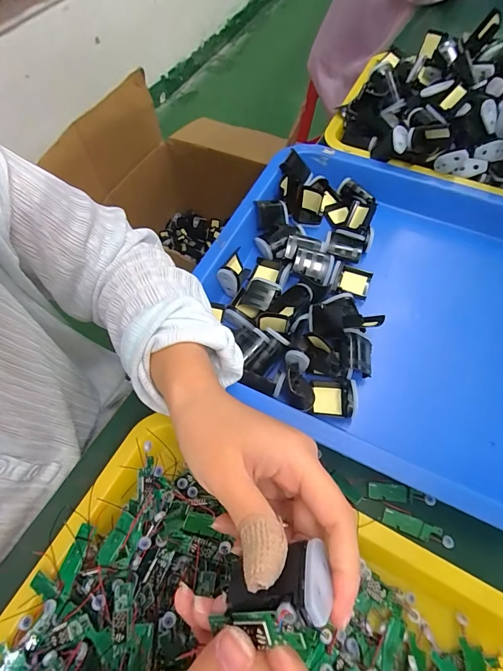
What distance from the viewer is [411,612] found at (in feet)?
0.813

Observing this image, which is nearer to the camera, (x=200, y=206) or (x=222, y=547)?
(x=222, y=547)

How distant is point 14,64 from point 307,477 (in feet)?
5.489

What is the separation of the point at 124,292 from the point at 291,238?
0.194m

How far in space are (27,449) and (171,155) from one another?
1.077m

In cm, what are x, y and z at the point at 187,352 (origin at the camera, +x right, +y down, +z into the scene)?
(-4.3, 1.1, 23.9)

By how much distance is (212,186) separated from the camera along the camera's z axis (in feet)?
3.775

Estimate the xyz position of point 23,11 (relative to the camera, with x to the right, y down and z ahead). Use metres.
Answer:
(-0.777, -1.101, 1.219)

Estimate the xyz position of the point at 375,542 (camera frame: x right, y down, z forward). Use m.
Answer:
(0.088, 0.147, 0.253)

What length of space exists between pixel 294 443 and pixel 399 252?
1.216 ft

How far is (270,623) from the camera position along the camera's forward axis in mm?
139

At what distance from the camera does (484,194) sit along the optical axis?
15.73 inches

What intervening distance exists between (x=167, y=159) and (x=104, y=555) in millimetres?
1158

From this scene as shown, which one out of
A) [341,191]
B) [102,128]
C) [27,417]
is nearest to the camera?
[27,417]

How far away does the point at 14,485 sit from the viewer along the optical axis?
0.266m

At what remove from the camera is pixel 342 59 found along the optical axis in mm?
940

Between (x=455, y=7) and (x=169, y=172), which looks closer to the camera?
(x=455, y=7)

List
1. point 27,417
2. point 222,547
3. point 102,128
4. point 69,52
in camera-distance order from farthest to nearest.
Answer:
point 69,52
point 102,128
point 27,417
point 222,547

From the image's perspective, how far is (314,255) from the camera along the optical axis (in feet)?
1.258

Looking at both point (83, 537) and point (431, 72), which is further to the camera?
point (431, 72)

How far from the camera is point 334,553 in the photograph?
15.7 centimetres

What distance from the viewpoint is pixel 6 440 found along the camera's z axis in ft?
0.827
